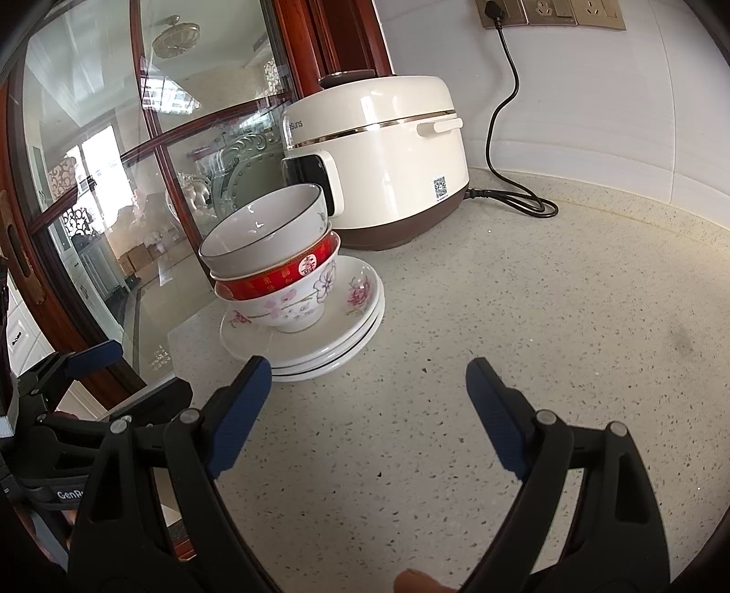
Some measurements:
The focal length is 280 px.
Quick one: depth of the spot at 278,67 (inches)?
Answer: 17 inches from the camera.
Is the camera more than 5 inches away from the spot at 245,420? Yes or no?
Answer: No
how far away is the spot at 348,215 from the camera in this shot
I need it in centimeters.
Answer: 35 centimeters, roughly.
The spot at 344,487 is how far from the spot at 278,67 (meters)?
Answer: approx 0.69 meters
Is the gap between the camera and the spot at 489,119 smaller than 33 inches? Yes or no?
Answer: Yes
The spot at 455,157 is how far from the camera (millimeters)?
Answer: Around 350 millimeters.
